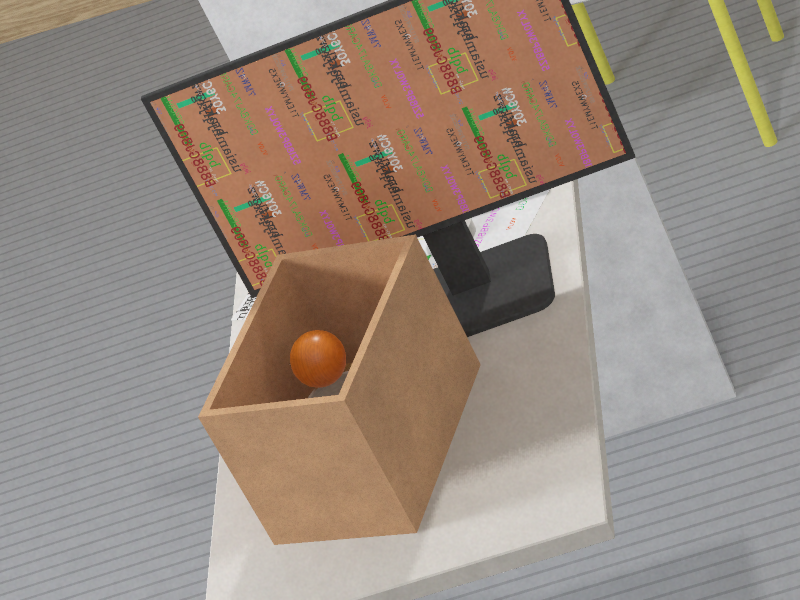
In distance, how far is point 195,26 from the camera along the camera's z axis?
6331 millimetres

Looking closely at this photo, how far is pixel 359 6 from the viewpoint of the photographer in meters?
3.871

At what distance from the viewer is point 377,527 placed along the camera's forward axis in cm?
295.2

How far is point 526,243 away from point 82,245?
2.549 metres

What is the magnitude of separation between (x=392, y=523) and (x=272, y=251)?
0.457 metres

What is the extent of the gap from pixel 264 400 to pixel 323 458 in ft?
0.545

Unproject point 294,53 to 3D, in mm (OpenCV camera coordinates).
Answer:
(-131, -306, 3040)

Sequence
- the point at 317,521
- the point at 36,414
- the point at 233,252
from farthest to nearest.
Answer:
the point at 36,414
the point at 233,252
the point at 317,521

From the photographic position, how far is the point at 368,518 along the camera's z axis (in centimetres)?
294.5

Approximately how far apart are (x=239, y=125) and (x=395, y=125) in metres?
0.198

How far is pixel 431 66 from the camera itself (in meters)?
3.058

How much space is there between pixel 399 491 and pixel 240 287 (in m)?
0.697

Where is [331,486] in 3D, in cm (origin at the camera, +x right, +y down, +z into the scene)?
(-8.2, 22.3, 292.5)

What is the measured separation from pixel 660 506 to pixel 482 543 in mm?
1362

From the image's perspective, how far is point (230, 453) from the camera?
293.7 cm

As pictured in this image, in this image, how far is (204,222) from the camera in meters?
5.541

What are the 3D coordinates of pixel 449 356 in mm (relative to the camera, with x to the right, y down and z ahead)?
(62, 71, 3071)

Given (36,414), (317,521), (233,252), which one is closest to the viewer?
(317,521)

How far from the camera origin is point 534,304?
3184 millimetres

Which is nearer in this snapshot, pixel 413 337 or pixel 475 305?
pixel 413 337

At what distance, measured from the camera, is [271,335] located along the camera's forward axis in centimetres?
306.2

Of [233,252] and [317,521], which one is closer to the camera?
[317,521]
